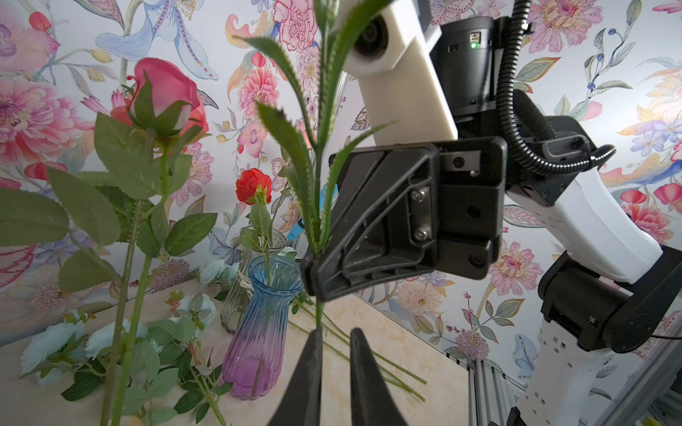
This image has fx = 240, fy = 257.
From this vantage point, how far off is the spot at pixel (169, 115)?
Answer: The camera is 0.196 m from the spot at pixel (169, 115).
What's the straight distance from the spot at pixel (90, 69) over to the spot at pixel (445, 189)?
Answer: I'd say 0.504 m.
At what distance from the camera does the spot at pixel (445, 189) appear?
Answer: 0.129 m or so.
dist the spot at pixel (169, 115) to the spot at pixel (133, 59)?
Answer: ~0.306 m
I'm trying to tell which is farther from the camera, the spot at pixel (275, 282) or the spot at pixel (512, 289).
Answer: The spot at pixel (512, 289), I'd say.
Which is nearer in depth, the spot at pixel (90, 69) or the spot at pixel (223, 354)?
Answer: The spot at pixel (90, 69) is nearer.
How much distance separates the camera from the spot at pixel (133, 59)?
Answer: 0.382 m or so.
